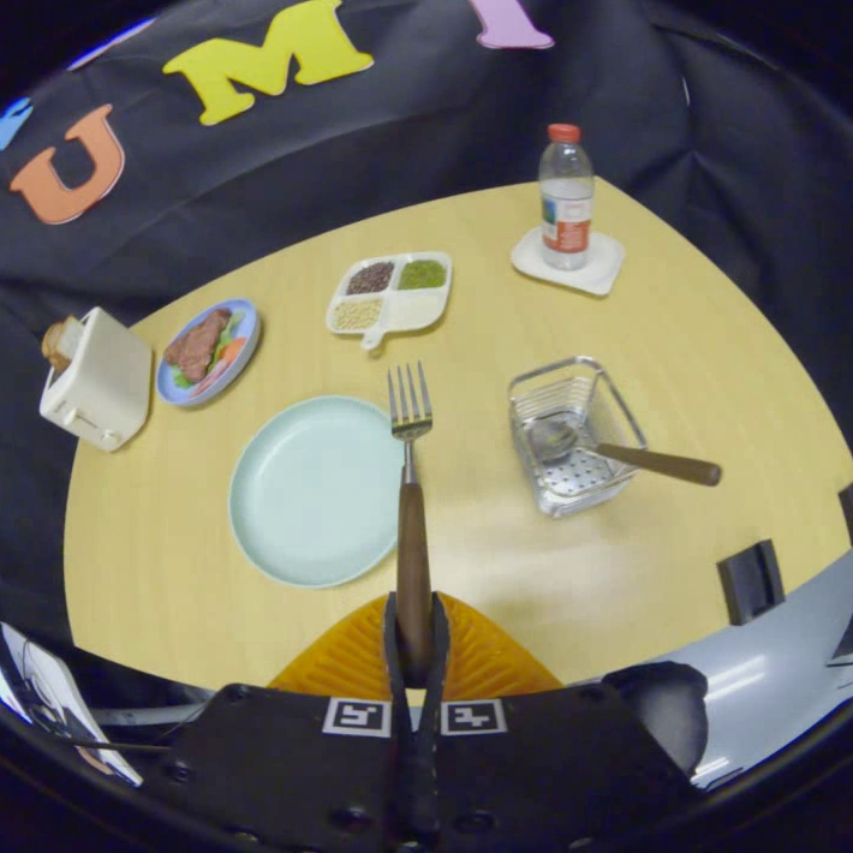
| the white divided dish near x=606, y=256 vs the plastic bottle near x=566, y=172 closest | the plastic bottle |
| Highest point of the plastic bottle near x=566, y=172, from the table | 18.8 centimeters |
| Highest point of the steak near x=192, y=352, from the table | 4.7 centimeters |
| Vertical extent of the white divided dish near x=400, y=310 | 1.7 centimeters |
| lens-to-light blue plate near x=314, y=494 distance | 36.1 centimeters |
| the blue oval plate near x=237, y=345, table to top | 3.4 centimeters |
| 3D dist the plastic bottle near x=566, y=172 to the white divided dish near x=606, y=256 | 15.9 centimeters |
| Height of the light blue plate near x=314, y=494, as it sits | 1.6 centimeters |
